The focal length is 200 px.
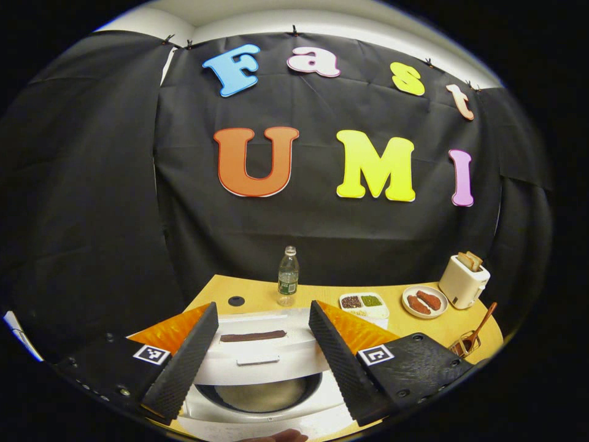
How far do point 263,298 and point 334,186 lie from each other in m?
0.492

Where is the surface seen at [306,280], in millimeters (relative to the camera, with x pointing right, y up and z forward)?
(52, -266, 746)

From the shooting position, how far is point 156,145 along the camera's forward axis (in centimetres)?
55.6

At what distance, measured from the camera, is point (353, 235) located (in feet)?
2.313

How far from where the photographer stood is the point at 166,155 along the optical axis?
58.2 centimetres

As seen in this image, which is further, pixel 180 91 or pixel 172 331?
pixel 180 91

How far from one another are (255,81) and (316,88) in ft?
0.768

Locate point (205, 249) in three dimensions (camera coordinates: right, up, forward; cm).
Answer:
(-34.5, -12.7, 70.2)

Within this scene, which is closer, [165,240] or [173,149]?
[173,149]

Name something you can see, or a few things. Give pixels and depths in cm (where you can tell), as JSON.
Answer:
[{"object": "wooden table", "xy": [254, 294], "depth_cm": 59.4}, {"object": "water bottle", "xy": [288, 276]}, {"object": "two-part dish", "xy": [367, 301], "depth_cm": 54.6}, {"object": "white rice cooker lid", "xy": [260, 350]}, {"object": "inner pot", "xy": [260, 396]}, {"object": "toaster", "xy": [462, 281]}]

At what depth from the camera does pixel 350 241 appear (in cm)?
70.7

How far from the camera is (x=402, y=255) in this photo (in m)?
0.728

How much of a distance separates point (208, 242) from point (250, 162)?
0.375 meters

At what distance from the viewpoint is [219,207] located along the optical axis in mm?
654

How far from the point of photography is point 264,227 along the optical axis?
0.680 m

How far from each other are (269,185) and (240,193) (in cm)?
10.6

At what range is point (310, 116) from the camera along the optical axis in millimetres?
612

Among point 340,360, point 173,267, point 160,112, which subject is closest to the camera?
point 340,360
